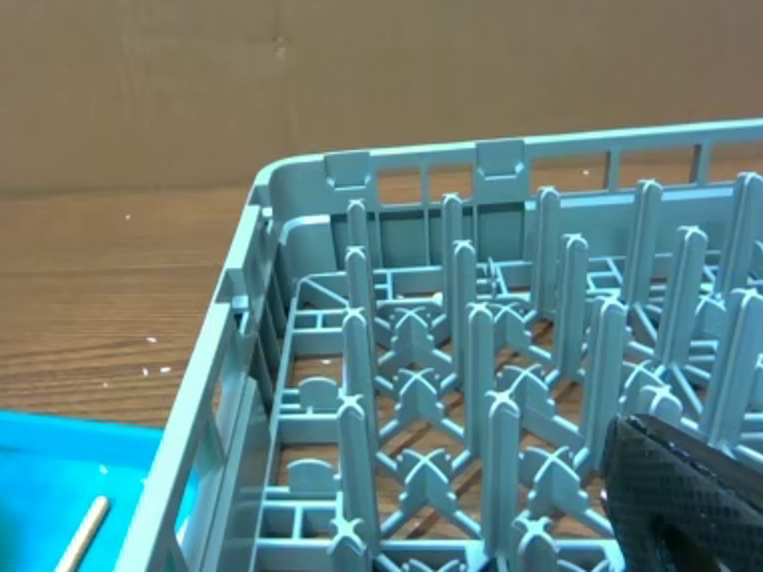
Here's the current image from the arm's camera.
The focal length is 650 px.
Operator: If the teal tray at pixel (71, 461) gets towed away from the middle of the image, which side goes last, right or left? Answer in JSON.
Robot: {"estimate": "right"}
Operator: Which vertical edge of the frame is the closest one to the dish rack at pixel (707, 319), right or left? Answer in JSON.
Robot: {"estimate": "right"}
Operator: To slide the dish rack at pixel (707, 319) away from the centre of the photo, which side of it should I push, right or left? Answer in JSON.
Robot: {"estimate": "left"}
